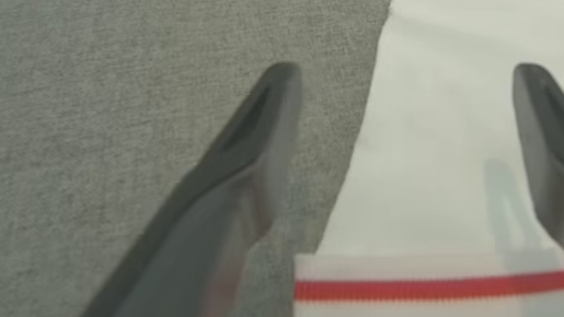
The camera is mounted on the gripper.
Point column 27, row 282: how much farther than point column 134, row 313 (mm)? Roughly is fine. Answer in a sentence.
The range offset of point column 27, row 282 beyond point column 134, row 313 is 63 millimetres.
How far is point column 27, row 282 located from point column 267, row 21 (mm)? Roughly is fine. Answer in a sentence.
Measured point to point, point column 27, row 282 and point column 267, row 21 are 91 millimetres apart.
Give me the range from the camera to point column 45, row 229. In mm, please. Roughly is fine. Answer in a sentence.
From where the picture was taken, point column 45, row 229 is about 139 millimetres away.
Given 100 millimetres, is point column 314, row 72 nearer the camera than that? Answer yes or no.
no
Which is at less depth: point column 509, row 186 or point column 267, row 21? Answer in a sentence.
From the camera's viewpoint, the closer of point column 509, row 186 and point column 267, row 21 is point column 509, row 186.
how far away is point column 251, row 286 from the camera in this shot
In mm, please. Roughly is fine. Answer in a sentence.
The depth at point column 251, row 286 is 122 millimetres.
